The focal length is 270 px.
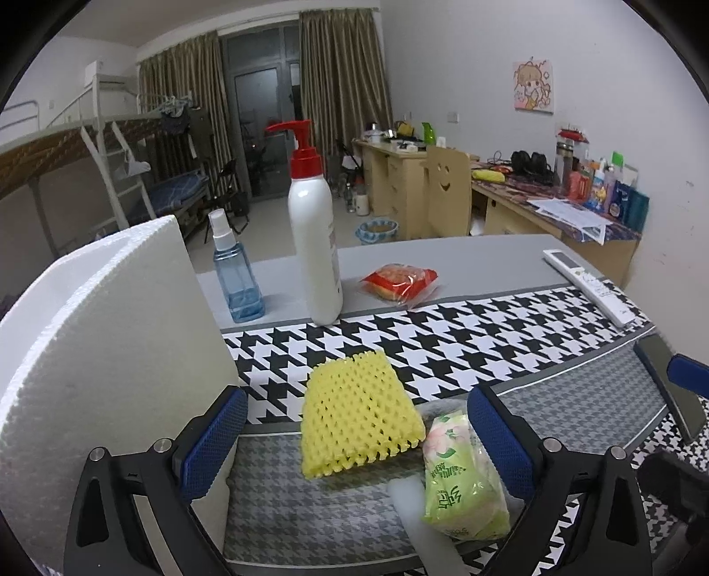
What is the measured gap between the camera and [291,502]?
0.147 metres

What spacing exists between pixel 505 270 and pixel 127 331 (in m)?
0.409

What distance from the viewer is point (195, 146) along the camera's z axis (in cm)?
234.8

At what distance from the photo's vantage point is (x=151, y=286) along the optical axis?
9.3cm

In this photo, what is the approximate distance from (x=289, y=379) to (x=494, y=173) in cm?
98.1

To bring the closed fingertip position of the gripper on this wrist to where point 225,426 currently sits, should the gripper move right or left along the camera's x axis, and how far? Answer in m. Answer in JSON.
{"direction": "left", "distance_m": 0.047}

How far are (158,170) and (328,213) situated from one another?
404.2cm

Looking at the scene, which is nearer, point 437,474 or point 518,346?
point 437,474

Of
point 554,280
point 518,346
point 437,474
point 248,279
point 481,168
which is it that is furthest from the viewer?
point 481,168

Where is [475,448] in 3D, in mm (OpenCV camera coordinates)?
(65, 76, 125)

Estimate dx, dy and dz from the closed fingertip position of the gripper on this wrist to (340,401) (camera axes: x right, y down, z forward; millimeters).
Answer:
(-10, 23, 35)

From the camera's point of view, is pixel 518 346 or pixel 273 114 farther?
pixel 273 114

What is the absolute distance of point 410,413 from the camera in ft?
0.459

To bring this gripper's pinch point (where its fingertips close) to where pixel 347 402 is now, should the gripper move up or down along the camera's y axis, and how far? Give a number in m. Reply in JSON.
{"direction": "down", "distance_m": 0.023}

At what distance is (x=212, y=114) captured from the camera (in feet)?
7.960

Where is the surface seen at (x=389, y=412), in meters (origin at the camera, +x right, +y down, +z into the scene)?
(0.018, 0.058, 0.145)

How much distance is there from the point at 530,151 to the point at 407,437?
1.541 meters

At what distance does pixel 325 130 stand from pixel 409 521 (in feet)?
12.001

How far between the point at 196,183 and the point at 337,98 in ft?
6.630

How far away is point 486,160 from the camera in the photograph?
142.9cm

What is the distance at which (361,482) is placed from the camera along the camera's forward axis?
158mm

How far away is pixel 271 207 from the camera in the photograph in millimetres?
3147

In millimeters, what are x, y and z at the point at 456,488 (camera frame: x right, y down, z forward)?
(51, 92, 112)

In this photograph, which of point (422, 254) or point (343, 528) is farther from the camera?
point (422, 254)

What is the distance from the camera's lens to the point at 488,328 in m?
0.261

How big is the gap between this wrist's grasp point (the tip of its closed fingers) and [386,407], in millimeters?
33

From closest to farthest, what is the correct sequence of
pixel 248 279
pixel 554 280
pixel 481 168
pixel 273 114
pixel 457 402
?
pixel 457 402 < pixel 248 279 < pixel 554 280 < pixel 481 168 < pixel 273 114
